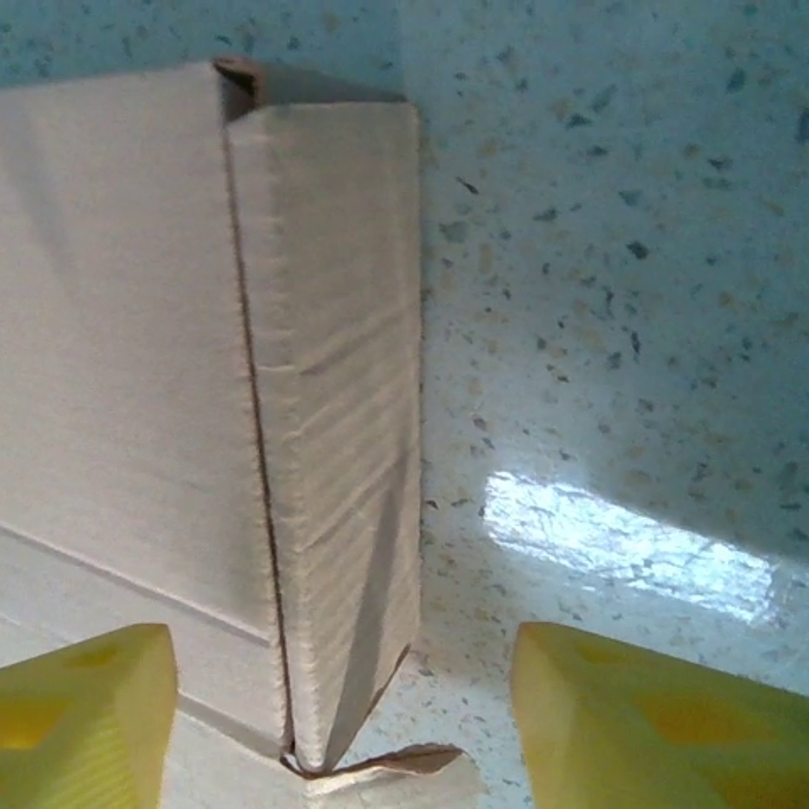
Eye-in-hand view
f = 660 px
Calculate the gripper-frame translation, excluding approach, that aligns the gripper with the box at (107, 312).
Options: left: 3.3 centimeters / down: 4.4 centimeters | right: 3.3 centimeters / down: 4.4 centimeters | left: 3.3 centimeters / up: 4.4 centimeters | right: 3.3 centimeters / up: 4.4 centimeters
left: 3.3 centimeters / up: 4.4 centimeters

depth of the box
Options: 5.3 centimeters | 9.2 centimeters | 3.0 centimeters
9.2 centimeters

